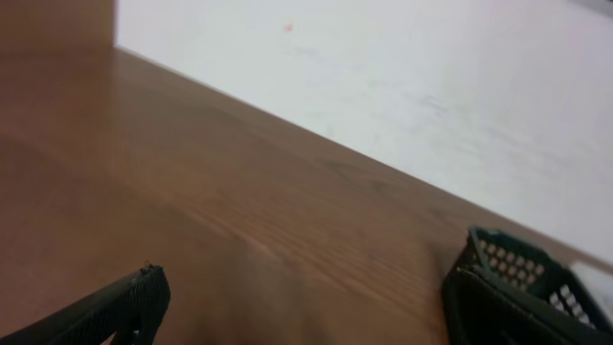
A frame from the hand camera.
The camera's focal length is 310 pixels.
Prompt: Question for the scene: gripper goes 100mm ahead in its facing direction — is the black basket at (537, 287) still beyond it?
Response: Yes

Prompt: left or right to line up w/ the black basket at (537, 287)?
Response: The answer is right.

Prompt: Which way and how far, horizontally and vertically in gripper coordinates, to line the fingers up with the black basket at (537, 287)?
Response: It's 265mm to the right and 202mm down in the gripper's frame.

